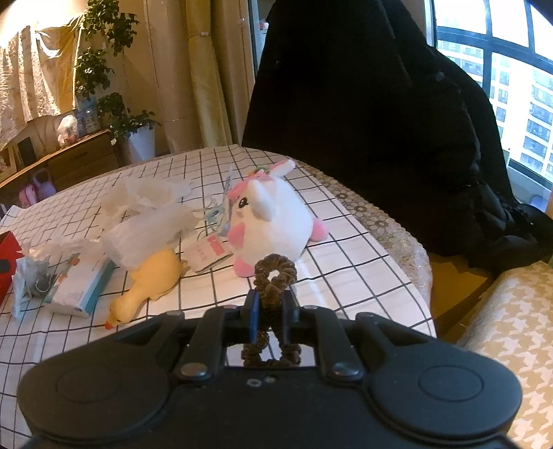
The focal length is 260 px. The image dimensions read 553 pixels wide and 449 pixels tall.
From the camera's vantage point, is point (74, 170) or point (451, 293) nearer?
point (451, 293)

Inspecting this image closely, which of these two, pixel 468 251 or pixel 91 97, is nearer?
pixel 468 251

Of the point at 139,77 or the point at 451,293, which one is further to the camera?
the point at 139,77

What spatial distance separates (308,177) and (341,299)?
28.4 centimetres

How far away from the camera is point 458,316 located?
0.43m

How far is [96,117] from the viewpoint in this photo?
1.51m

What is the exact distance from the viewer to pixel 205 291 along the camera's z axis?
0.867ft

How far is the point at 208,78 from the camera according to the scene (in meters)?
1.39

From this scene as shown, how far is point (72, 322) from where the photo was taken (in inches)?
9.00

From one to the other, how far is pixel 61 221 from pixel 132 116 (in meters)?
1.47

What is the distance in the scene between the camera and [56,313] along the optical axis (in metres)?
0.23

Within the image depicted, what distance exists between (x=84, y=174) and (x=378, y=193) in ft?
6.01

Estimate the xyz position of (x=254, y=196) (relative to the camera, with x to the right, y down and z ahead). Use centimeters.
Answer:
(-1.6, -3.7, 24.1)

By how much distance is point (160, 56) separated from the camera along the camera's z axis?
1.31m

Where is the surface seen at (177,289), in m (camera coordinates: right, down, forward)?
(-0.104, 0.060, 0.268)

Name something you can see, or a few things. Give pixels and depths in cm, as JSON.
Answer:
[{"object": "smooth yellow rubber duck", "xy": [152, 280], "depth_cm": 25.0}, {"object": "round white-and-pink plush toy", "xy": [277, 225], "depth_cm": 23.9}, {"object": "grid-patterned white tablecloth", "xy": [346, 263], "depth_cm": 28.2}]

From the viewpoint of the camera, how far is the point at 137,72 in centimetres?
145.3

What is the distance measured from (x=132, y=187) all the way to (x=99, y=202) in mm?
148
